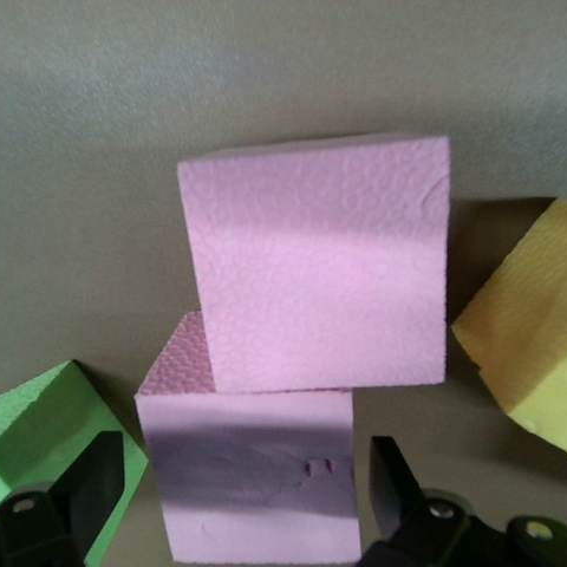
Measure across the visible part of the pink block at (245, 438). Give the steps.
Actual size: about 5.8 cm
Edges: (148, 444), (351, 432)
Size in pixels = sqrt((351 - 148)^2 + (444 - 432)^2) = 203 px
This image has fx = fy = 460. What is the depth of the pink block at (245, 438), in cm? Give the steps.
Depth = focal length * actual size / size in pixels = 460 * 5.8 / 203 = 13.1 cm
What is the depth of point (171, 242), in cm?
17.3
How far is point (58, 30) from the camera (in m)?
0.15
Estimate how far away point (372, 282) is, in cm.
10.9
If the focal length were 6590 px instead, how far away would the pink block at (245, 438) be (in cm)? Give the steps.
Depth = focal length * actual size / size in pixels = 6590 * 5.8 / 203 = 188.3 cm
